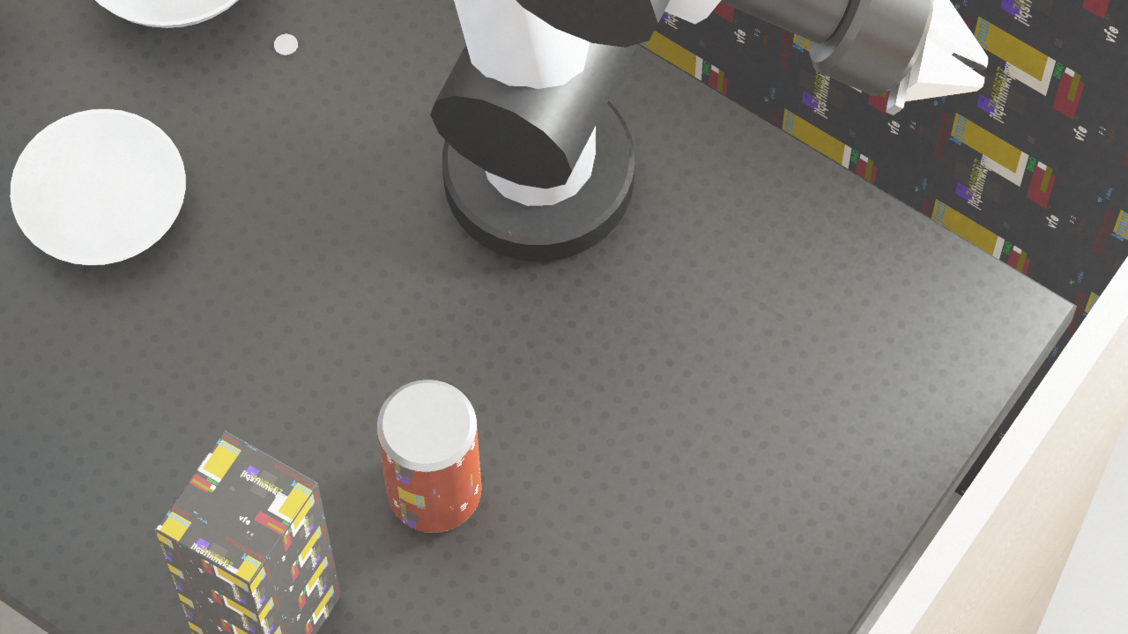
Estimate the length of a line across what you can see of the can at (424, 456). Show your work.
True size ≈ 6.4 cm
Edge pixels: (382, 460), (478, 452)
Apparent size = √((478 − 382)² + (460 − 452)²) = 96 px
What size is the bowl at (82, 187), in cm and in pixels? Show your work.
True size ≈ 12.5 cm
Edge pixels: (11, 187), (184, 187)
Apparent size = 184 − 11 = 173 px
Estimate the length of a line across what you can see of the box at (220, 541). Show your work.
True size ≈ 10.6 cm
Edge pixels: (163, 554), (325, 520)
Apparent size = √((325 − 163)² + (554 − 520)²) = 166 px
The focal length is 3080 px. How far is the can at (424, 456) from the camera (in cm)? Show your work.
Distance from the camera = focal length × true size ÷ apparent size = 3080 × 6.4 ÷ 96 = 205.3 cm
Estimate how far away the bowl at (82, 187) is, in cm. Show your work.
Distance from the camera = focal length × true size ÷ apparent size = 3080 × 12.5 ÷ 173 = 222.5 cm
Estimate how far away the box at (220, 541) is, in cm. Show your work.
Distance from the camera = focal length × true size ÷ apparent size = 3080 × 10.6 ÷ 166 = 196.7 cm
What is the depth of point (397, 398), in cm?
204.4
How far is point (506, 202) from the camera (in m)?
2.202
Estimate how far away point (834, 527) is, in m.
2.134
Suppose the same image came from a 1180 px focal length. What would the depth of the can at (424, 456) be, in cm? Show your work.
Distance from the camera = focal length × true size ÷ apparent size = 1180 × 6.4 ÷ 96 = 78.7 cm
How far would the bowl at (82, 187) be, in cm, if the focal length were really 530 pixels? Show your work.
Distance from the camera = focal length × true size ÷ apparent size = 530 × 12.5 ÷ 173 = 38.3 cm
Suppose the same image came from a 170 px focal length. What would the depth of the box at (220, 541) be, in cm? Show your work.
Distance from the camera = focal length × true size ÷ apparent size = 170 × 10.6 ÷ 166 = 10.9 cm
